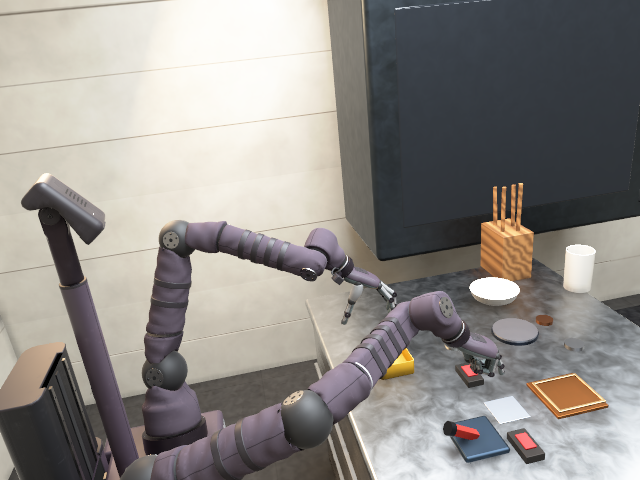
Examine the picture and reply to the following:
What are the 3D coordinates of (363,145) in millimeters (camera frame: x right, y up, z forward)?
(189, 410, 2236)

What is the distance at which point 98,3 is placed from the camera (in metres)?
2.338

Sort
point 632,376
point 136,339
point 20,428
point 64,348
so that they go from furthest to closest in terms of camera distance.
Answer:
point 136,339 → point 632,376 → point 64,348 → point 20,428

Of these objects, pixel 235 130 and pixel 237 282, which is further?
pixel 237 282

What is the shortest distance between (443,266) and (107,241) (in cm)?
194.9

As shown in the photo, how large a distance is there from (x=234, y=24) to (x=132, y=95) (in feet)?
1.973

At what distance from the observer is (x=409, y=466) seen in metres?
1.266

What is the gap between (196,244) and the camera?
128.4 cm

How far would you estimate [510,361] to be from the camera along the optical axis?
63.37 inches

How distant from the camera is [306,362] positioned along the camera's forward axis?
321.1cm

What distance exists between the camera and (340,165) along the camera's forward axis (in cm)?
282.9

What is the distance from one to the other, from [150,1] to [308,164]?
1.081 meters

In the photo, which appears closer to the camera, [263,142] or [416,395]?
[416,395]

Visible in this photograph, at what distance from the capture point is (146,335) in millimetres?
1330

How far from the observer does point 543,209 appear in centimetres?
238.8

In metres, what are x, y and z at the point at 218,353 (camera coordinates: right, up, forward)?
(-0.608, -0.680, 3.085)

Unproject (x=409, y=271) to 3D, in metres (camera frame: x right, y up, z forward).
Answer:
(0.547, -0.193, 3.150)

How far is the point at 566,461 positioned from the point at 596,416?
0.198 metres

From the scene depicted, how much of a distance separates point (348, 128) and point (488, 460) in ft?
5.333

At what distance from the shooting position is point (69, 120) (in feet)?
8.143

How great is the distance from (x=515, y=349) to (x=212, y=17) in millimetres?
1979

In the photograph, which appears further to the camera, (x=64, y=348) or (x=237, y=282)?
(x=237, y=282)

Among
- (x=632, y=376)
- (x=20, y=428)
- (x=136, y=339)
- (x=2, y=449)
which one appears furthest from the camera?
(x=136, y=339)
